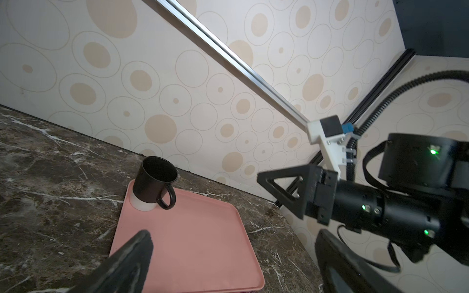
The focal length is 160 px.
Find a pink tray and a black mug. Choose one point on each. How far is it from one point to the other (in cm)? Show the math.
Pink tray: at (204, 258), depth: about 39.8 cm
Black mug: at (158, 172), depth: about 43.2 cm
Difference across the image: about 22.9 cm
Depth difference = 43.2 - 39.8 = 3.4 cm
Straight-line distance = sqrt(difference across the image^2 + depth difference^2) = sqrt(22.9^2 + 3.4^2) = 23.2 cm
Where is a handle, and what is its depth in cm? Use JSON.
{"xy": [170, 188], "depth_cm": 38.0}
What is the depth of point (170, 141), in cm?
61.9
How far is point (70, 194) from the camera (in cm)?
33.3
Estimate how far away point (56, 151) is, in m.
0.39
